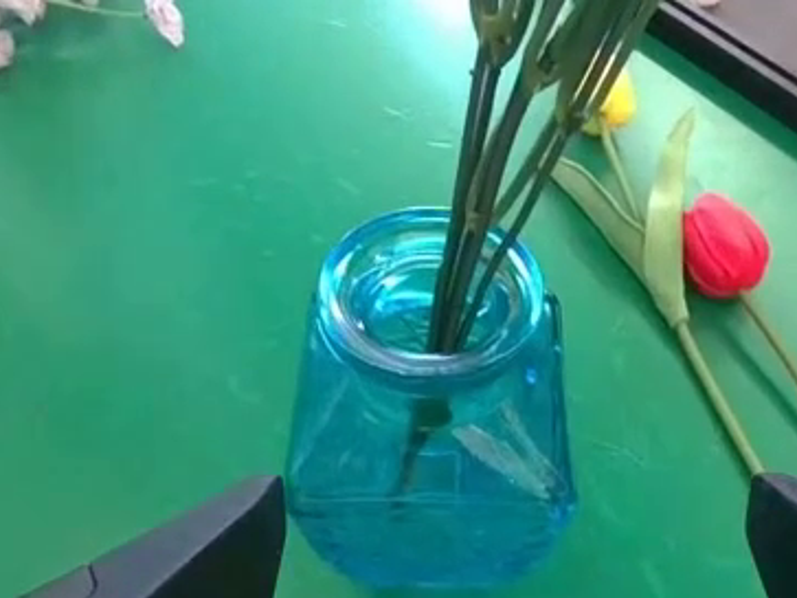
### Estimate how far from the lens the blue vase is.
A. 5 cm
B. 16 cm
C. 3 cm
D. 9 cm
B.

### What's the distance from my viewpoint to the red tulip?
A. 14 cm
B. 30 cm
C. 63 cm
B.

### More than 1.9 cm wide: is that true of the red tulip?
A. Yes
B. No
A.

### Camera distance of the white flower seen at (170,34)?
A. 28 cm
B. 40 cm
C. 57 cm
B.

